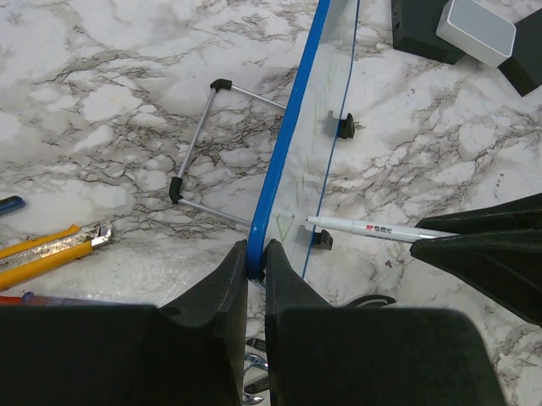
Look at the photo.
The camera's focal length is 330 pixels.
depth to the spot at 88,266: 30 cm
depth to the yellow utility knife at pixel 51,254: 28 cm
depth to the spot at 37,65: 34 cm
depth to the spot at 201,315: 7 cm
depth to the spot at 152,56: 37 cm
